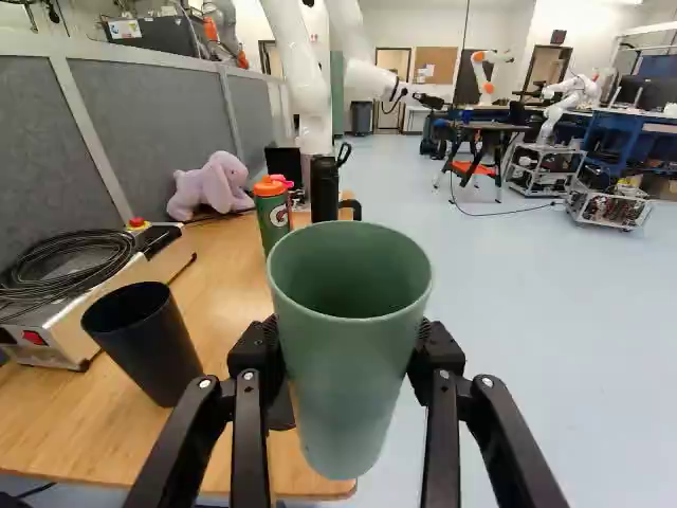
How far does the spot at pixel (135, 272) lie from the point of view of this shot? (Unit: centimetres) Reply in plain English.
The distance between the lens and the spot at pixel (135, 272) is 49cm.

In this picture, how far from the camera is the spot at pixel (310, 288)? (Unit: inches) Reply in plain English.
The camera sees the spot at pixel (310, 288) at a depth of 6in.

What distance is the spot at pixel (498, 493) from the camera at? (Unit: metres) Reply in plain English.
The depth of the spot at pixel (498, 493) is 0.10m.

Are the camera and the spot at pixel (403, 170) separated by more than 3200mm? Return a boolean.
True

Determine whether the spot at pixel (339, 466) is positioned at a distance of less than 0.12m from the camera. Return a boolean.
False

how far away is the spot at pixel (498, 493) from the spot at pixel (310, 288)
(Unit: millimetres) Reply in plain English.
The 3D distance between the spot at pixel (310, 288) and the spot at pixel (498, 493) comes to 130mm.

